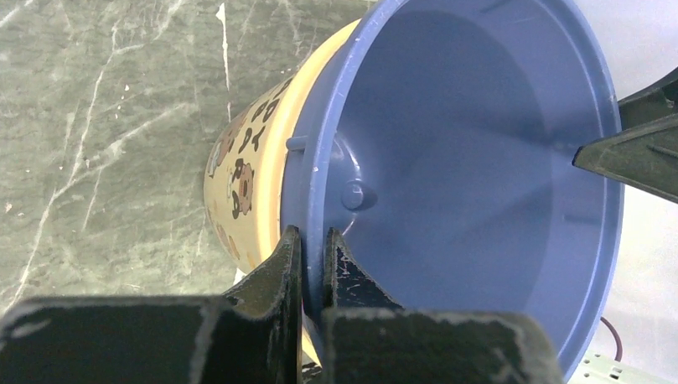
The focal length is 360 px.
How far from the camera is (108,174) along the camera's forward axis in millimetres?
340

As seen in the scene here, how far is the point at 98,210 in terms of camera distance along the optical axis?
0.334 metres

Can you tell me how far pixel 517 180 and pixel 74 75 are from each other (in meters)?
0.397

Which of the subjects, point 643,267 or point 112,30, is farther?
point 643,267

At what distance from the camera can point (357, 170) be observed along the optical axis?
310mm

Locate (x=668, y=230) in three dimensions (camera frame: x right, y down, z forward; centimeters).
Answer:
(54.8, 6.3, 59.8)

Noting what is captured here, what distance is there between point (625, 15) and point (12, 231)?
0.916 m

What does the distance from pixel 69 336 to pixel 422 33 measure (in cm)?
22.8

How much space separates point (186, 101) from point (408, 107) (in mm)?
243

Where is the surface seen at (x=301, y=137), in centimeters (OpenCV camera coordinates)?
(-1.5, -2.1, 14.2)

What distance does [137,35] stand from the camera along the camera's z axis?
359 millimetres

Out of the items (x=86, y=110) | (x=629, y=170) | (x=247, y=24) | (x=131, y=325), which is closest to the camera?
(x=131, y=325)

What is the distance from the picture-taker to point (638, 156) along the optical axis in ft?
0.676

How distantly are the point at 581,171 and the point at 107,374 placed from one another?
296mm

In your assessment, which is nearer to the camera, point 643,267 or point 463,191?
point 463,191

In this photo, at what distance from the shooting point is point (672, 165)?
20.1 centimetres

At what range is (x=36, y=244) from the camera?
0.308 metres

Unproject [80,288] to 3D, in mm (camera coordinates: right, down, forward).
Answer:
(-234, 88, 323)

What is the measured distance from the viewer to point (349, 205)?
30.9cm

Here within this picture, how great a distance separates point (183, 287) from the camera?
1.215 ft

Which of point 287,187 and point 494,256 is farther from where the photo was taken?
point 494,256

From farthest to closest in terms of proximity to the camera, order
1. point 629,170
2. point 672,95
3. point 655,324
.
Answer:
point 655,324
point 672,95
point 629,170

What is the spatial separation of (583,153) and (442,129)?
3.75 inches
